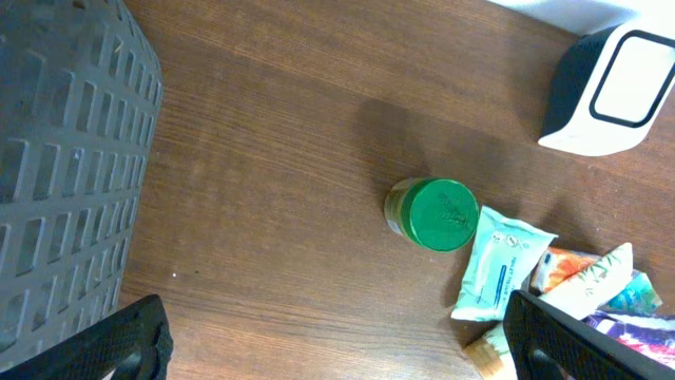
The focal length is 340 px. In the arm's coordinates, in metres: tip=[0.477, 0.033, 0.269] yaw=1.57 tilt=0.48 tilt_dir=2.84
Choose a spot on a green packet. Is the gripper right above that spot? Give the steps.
Green packet: at (512, 243)
Spot straight below the gripper: (298, 221)
Offset right in the image ≈ 0.233 m
Offset up in the image ≈ -0.023 m
Image right, in the arm's axes = (cos(yaw), sin(yaw)) = (cos(1.57), sin(1.57)) = (0.001, 1.000)
Image up, in the arm's axes = (-sin(yaw), cos(yaw)) = (-1.000, 0.001)
Move = offset right × image right + offset up × image up = 0.233 × (0.001, 1.000) + (-0.023) × (-1.000, 0.001) = (0.023, 0.233) m
Goal = tip + move = (0.477, 0.033) + (0.023, 0.233) = (0.500, 0.266) m
Distance to move = √(0.023² + 0.233²) = 0.234 m
Lined up (within 0.02 m)? 0.234 ≥ 0.02, so no
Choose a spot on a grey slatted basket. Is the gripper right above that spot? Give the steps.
Grey slatted basket: at (80, 72)
Spot straight below the gripper: (298, 221)
Offset right in the image ≈ -0.121 m
Offset up in the image ≈ 0.095 m
Image right, in the arm's axes = (cos(yaw), sin(yaw)) = (cos(1.57), sin(1.57)) = (0.001, 1.000)
Image up, in the arm's axes = (-sin(yaw), cos(yaw)) = (-1.000, 0.001)
Move = offset right × image right + offset up × image up = -0.121 × (0.001, 1.000) + 0.095 × (-1.000, 0.001) = (-0.095, -0.121) m
Goal = tip + move = (0.477, 0.033) + (-0.095, -0.121) = (0.382, -0.088) m
Distance to move = √((-0.095)² + (-0.121)²) = 0.154 m
Lined up (within 0.02 m)? 0.154 ≥ 0.02, so no
